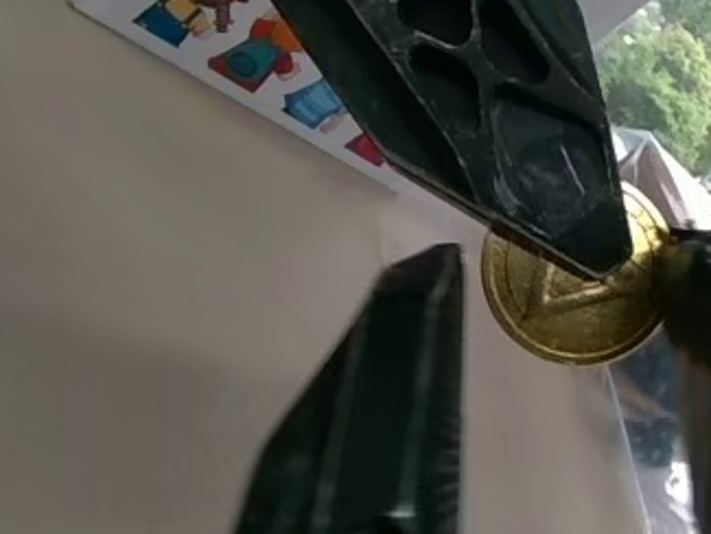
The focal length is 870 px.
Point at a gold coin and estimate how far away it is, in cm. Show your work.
Pixel: (561, 316)
Edges: (496, 317), (652, 260)
Span in pixels = sqrt((652 - 496)^2 + (317 - 260)^2) = 166 px
Real span ≈ 1.9 cm
Distance from the camera = focal length * real span / span in pixels = 870 * 1.9 / 166 = 10.0 cm
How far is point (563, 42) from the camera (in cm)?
9.2
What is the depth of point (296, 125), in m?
0.341
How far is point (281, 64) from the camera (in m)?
0.323
